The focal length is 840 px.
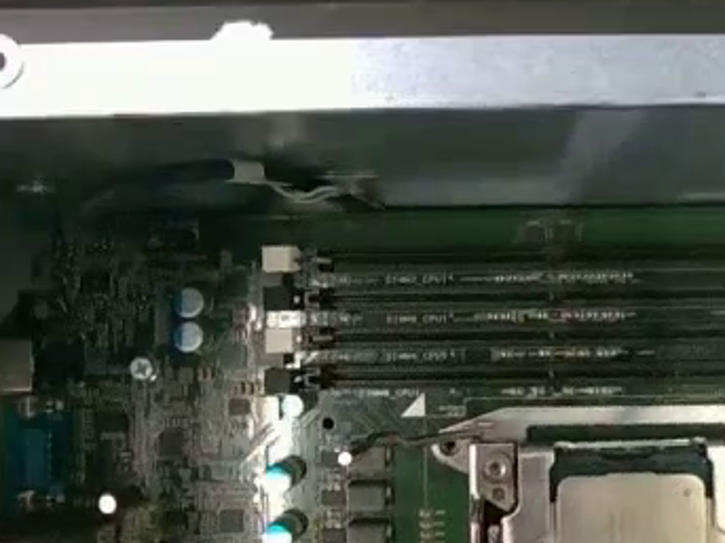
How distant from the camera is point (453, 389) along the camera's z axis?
0.222m

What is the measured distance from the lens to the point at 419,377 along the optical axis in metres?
0.223

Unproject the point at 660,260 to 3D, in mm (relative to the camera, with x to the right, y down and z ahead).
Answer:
(79, -3, 214)

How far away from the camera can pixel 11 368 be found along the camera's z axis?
214 mm

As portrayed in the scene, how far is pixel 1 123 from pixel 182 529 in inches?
6.64

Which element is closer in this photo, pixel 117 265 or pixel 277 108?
pixel 277 108

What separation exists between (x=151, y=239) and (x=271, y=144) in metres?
0.081

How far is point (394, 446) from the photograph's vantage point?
0.224 m

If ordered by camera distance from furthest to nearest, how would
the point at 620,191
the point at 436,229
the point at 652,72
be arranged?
the point at 436,229
the point at 620,191
the point at 652,72

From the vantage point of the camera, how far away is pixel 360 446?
0.224m

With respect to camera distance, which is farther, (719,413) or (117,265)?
(117,265)

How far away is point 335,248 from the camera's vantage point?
226 millimetres

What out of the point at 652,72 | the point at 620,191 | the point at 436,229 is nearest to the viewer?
the point at 652,72

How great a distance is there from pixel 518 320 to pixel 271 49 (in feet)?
0.500

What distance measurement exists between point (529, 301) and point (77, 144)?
11.6cm

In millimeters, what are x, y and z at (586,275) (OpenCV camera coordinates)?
(59, 1, 216)

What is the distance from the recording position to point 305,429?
22.8 cm

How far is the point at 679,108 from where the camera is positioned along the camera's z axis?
7.5cm

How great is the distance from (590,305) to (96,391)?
135 millimetres

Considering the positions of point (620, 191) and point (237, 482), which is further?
point (237, 482)

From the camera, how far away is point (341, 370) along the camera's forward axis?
8.85 inches

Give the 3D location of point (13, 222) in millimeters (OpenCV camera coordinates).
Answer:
(-72, -10, 186)

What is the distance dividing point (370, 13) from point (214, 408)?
0.559ft
